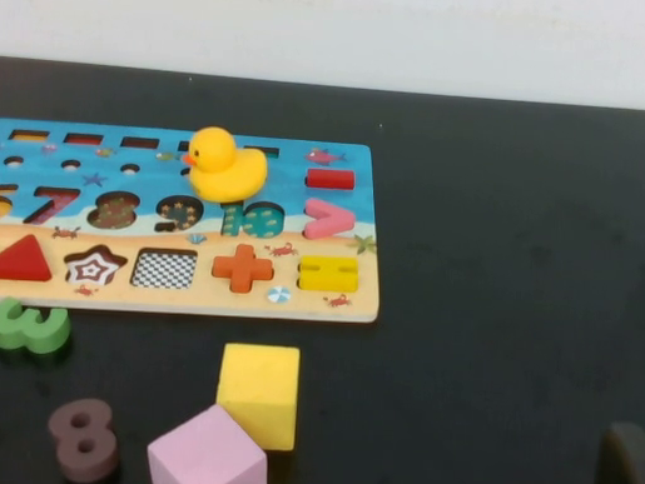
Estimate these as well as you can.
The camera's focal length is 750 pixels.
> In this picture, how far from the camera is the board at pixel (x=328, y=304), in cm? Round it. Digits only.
40
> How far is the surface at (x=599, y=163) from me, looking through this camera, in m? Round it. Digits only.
0.52
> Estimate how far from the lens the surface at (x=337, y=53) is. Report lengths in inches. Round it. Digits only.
24
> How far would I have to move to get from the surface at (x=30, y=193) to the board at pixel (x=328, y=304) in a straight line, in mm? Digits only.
204
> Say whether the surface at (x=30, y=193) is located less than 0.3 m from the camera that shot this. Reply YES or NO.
NO
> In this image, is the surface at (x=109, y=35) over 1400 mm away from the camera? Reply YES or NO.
NO
